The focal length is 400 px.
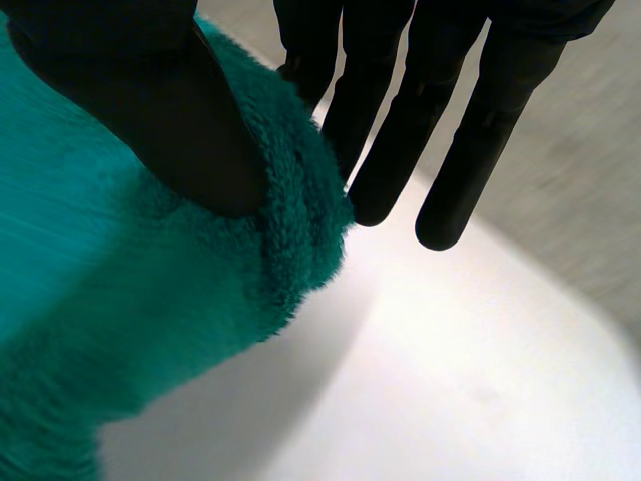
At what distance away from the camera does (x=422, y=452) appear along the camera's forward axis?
233mm

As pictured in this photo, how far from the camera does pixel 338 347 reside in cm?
26.2

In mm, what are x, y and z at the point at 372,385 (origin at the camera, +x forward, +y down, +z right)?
(253, 95, 35)

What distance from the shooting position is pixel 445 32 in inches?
4.41

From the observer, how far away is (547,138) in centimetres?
56.5

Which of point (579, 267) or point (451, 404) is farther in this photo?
point (579, 267)

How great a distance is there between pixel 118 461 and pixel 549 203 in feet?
2.069

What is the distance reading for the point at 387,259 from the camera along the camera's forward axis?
382 mm

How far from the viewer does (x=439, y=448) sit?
0.241 metres

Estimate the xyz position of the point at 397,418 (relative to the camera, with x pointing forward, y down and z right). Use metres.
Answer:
(0.243, 0.112, 0.050)

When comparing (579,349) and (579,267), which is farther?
(579,267)

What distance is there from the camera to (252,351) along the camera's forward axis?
8.95 inches

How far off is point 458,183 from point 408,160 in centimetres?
2.0

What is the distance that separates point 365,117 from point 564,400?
1.159ft

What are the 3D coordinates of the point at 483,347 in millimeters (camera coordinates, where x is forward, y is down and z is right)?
(352, 98, 149)

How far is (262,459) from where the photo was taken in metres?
0.185

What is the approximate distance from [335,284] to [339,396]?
97 millimetres

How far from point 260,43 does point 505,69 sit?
0.676m

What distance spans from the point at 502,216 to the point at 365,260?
0.373 meters

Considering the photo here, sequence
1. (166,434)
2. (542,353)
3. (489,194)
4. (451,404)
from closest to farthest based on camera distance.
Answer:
(166,434), (451,404), (542,353), (489,194)

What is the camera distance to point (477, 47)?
56.0cm

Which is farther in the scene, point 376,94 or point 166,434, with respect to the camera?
point 166,434

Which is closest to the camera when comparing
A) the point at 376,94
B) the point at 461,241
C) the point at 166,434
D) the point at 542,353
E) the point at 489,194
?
the point at 376,94
